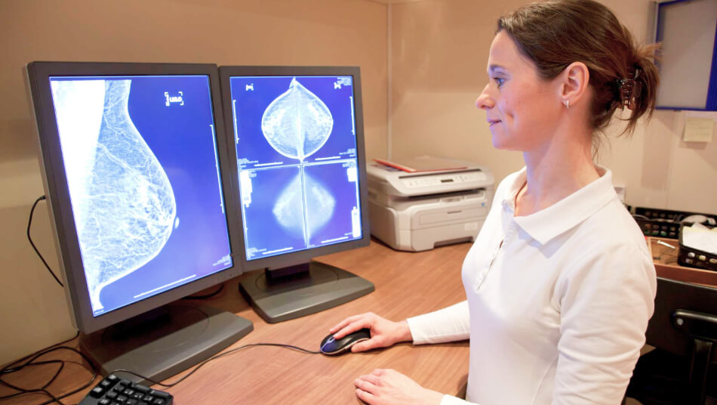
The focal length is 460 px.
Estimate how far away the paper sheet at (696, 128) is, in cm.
152.4
